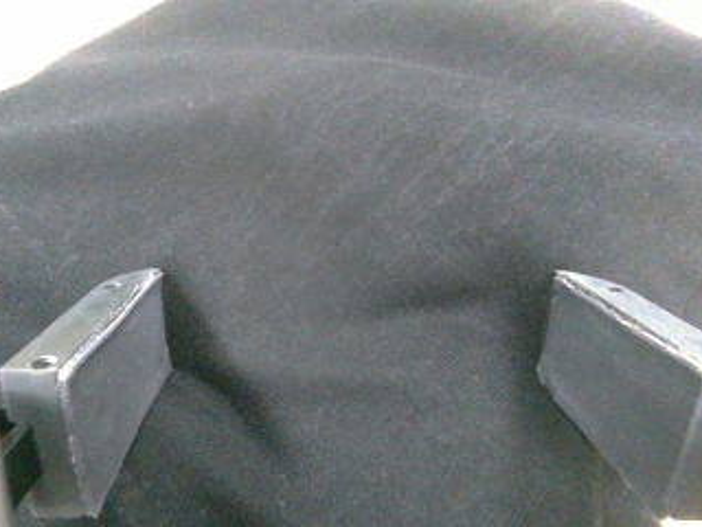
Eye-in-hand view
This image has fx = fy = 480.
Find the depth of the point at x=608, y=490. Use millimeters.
The depth is 93 millimeters.

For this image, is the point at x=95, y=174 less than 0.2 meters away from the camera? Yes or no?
Yes

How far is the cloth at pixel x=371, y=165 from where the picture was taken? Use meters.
0.131 meters, roughly.

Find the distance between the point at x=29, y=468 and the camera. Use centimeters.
The depth is 6.0 centimeters.

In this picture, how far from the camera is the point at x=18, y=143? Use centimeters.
About 12.4 centimeters from the camera.

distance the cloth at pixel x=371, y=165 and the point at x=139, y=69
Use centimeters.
Close to 8.7 centimeters.

